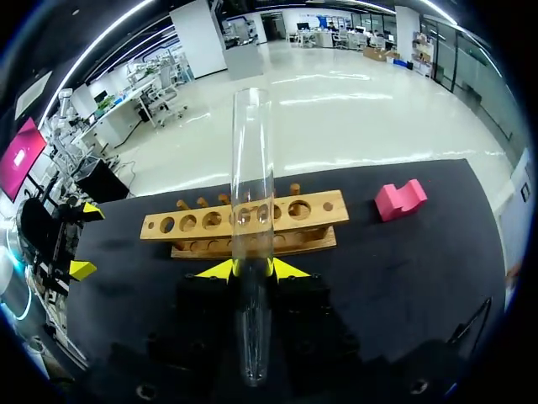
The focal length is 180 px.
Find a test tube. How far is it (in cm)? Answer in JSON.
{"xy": [253, 187], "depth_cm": 9.7}
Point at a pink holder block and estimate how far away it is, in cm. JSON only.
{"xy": [395, 202], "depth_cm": 19.0}
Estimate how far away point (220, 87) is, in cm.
293.9
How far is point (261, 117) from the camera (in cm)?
10.2
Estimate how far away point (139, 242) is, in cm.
27.8
